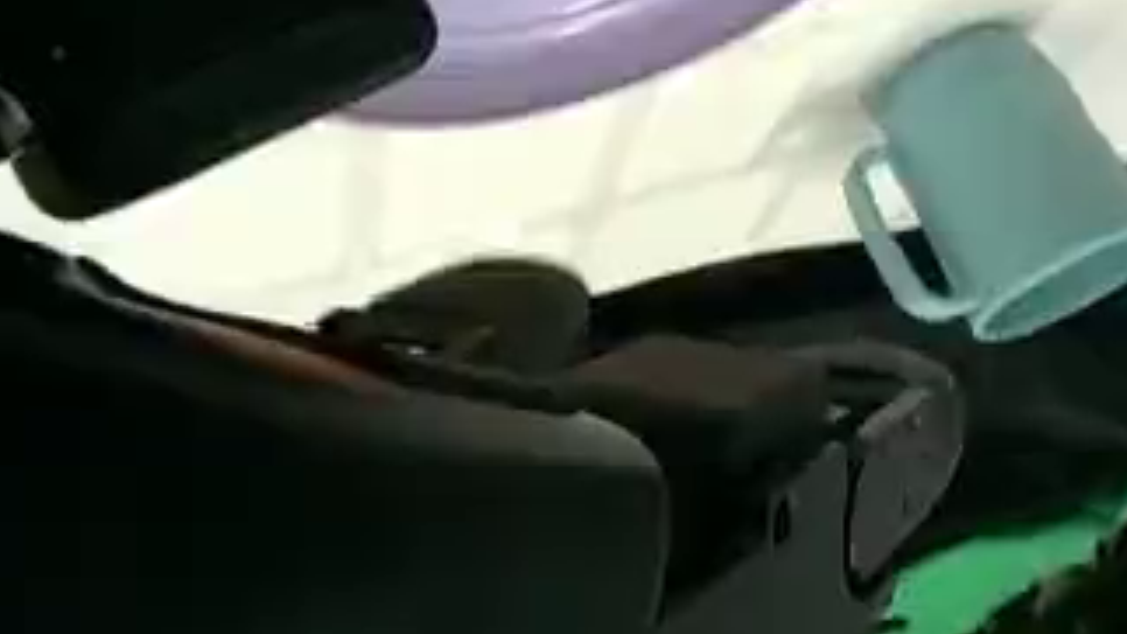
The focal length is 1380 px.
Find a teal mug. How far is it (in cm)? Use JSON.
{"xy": [1034, 215], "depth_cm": 46.0}
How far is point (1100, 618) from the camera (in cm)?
386.0
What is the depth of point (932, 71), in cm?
49.2
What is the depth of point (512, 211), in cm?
46.3
